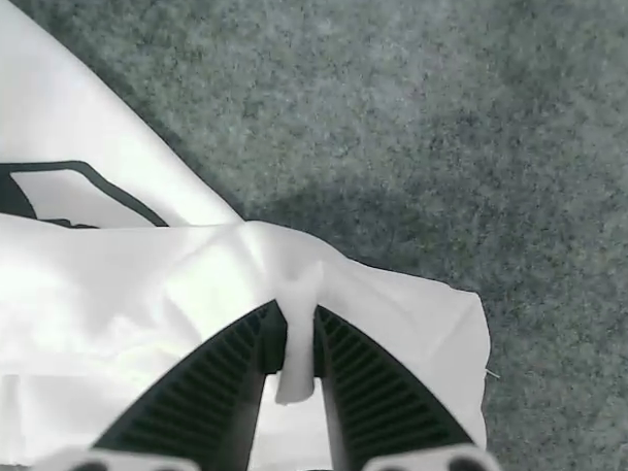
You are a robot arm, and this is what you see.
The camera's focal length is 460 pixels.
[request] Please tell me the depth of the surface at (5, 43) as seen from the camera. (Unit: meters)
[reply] 0.161 m.
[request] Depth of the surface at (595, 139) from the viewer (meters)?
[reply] 0.190 m.
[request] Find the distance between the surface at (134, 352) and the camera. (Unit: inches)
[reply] 6.3 in.
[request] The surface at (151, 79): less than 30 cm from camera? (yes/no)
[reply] Yes.
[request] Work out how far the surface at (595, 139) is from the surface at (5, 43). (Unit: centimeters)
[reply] 22.5 cm.
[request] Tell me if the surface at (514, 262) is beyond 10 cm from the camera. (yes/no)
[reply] Yes.
